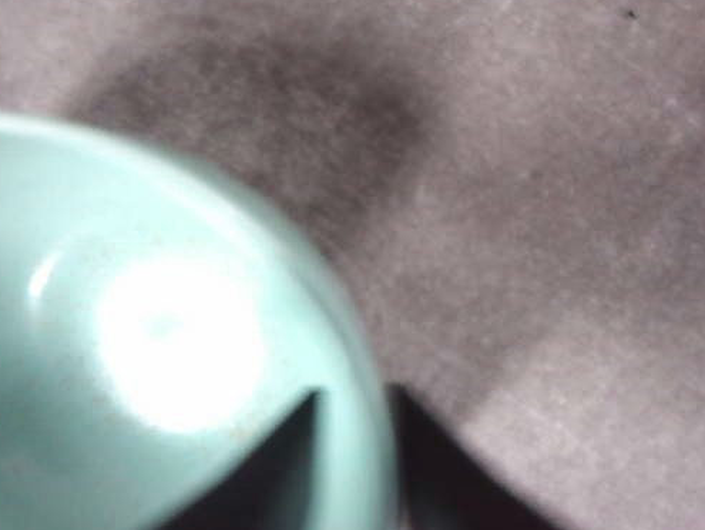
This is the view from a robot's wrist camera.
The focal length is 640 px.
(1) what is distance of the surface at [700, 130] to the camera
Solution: The depth is 13.2 centimeters.
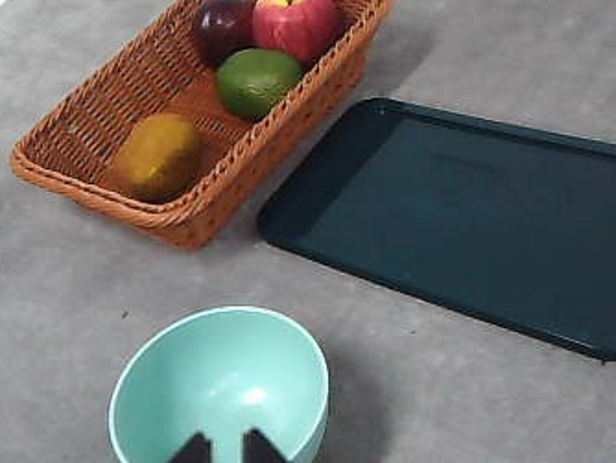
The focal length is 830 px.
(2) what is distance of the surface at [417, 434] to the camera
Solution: The depth is 45.8 centimeters.
